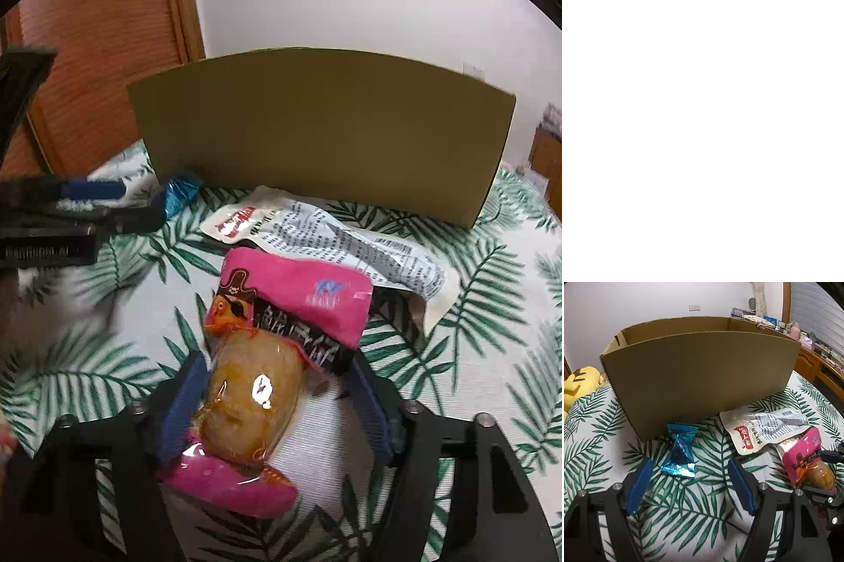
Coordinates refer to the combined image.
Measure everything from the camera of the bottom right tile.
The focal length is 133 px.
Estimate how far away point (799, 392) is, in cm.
24.3
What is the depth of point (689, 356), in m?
0.105
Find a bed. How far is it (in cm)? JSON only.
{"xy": [591, 445], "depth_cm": 16.7}
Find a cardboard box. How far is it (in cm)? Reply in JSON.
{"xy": [698, 372], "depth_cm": 12.3}
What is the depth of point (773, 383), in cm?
19.6
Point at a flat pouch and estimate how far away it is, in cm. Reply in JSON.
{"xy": [763, 430], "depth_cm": 16.0}
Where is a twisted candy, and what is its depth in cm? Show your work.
Position in the image: (680, 452)
Endpoints: (677, 476), (681, 423)
Span in the image = sqrt((681 - 677)^2 + (476 - 423)^2) = 53 px
True span ≈ 6.1 cm
Depth = focal length * true span / span in the image = 133 * 6.1 / 53 = 15.3 cm
